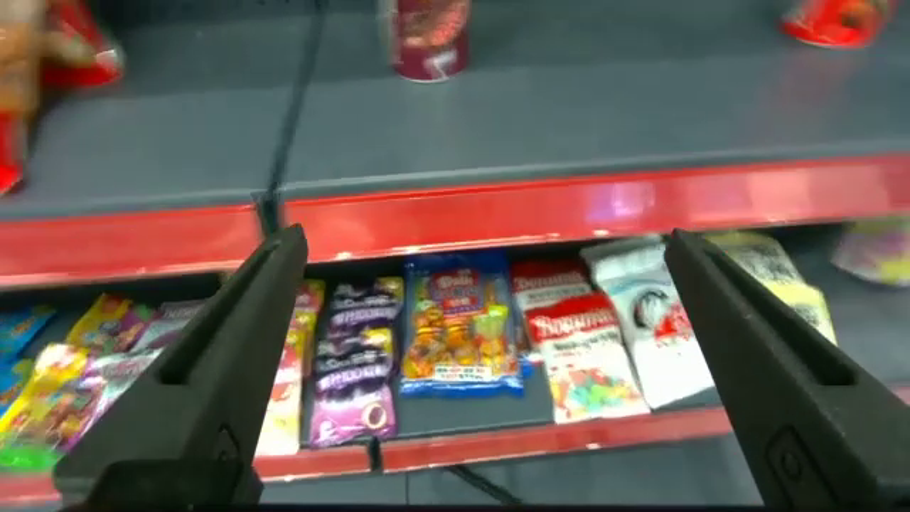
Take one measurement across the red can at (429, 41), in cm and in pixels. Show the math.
Physical size ≈ 6.0 cm
Edges: (388, 41), (467, 41)
Size in pixels = 467 − 388 = 79 px
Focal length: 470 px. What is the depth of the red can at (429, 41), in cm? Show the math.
Depth = focal length × physical size ÷ size in pixels = 470 × 6.0 ÷ 79 = 35.7 cm
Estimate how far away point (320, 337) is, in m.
0.66
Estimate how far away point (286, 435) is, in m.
0.57
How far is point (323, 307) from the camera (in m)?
0.69
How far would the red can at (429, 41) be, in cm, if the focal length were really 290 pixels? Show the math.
Depth = focal length × physical size ÷ size in pixels = 290 × 6.0 ÷ 79 = 22.0 cm
